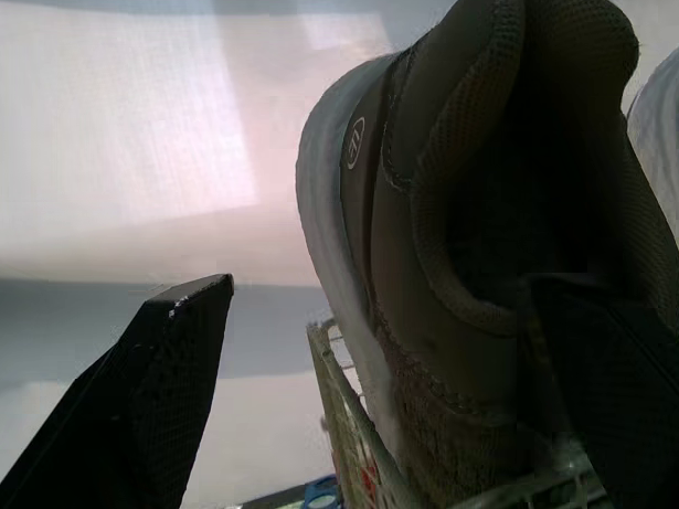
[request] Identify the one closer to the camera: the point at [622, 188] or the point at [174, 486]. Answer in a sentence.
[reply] The point at [174, 486] is closest.
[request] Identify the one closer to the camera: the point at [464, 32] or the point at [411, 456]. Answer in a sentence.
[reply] The point at [464, 32] is closest.
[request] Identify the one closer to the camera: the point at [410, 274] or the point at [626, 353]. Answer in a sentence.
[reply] The point at [626, 353] is closest.
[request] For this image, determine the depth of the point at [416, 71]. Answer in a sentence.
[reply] I'd say 81 mm.
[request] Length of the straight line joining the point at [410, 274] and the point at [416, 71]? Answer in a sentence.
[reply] I get 39 mm.
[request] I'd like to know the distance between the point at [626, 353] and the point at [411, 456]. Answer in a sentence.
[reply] I'd say 58 mm.
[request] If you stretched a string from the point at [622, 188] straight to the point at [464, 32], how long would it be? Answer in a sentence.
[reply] They're about 49 mm apart.
